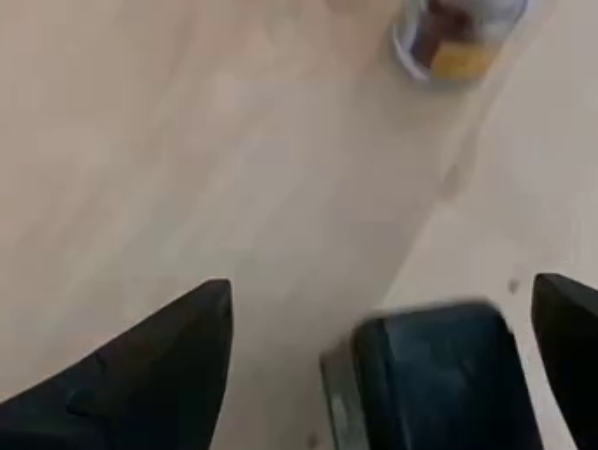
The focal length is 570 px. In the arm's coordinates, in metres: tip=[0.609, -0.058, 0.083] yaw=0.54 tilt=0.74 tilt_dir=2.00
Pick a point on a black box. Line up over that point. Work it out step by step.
Black box: at (432, 398)
Going straight down, the gripper lands at: (330, 349)
Offset right in the picture: about 0.010 m
Offset up in the picture: about -0.019 m
Picture right, in the arm's axes = (cos(yaw), sin(yaw)) = (cos(0.54), sin(0.54)) = (0.858, 0.514)
Picture up, in the arm's axes = (-sin(yaw), cos(yaw)) = (-0.514, 0.858)
Move = offset right * picture right + offset up * picture up = 0.010 * (0.858, 0.514) + (-0.019) * (-0.514, 0.858) = (0.018, -0.011) m
New position = tip + move = (0.609, -0.058) + (0.018, -0.011) = (0.627, -0.069) m
Distance to move = sqrt(0.018^2 + (-0.011)^2) = 0.021 m
Already lined up (within 0.02 m)? 0.021 >= 0.02, so no
